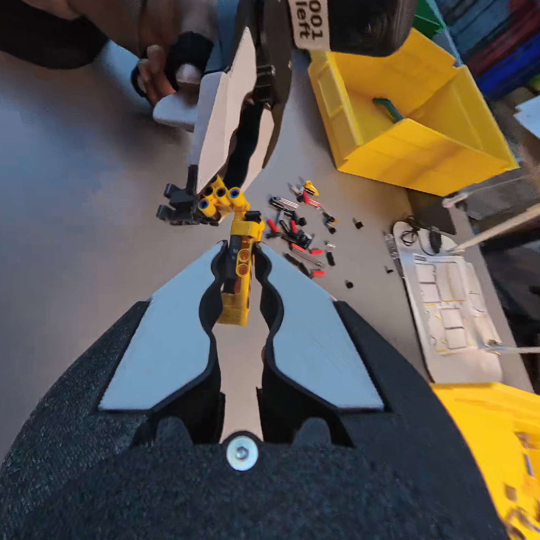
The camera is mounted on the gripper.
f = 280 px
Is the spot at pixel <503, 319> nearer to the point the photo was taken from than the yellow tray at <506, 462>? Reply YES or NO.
NO

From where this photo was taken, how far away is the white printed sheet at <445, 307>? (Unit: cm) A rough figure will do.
39 centimeters

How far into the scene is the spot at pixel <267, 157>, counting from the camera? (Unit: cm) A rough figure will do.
21 centimeters

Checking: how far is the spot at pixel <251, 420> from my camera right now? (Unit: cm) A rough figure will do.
21 centimeters

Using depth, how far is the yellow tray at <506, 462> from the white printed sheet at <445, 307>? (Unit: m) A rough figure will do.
0.19 meters

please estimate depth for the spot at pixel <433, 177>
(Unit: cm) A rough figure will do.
45 centimeters

